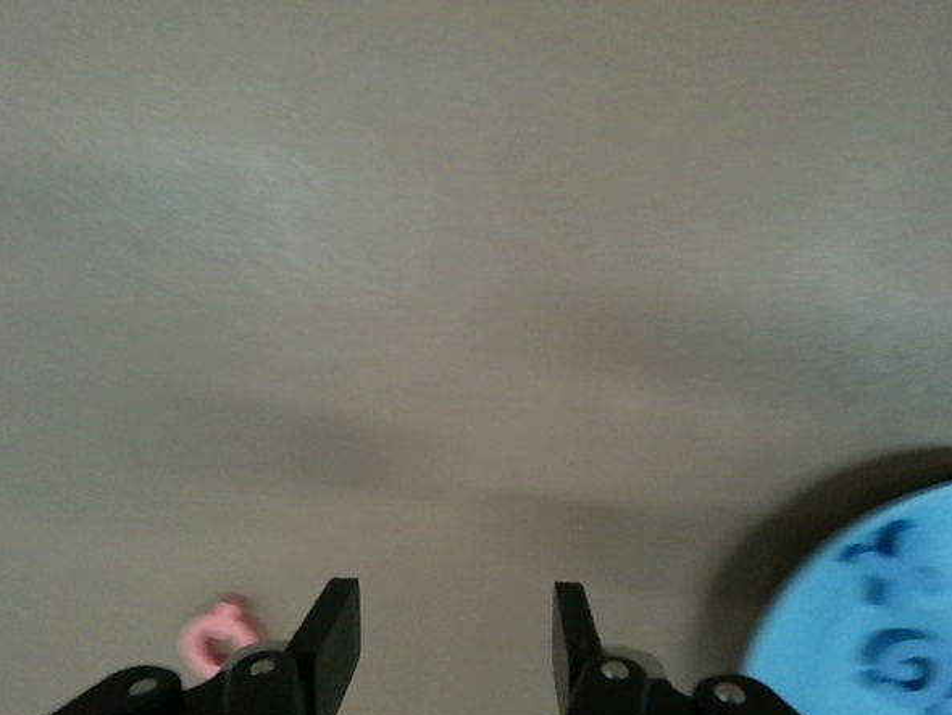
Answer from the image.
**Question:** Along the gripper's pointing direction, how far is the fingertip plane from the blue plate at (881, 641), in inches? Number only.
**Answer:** 3.5

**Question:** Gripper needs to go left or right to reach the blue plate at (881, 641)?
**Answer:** right

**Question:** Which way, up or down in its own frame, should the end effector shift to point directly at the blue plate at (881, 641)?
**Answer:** down

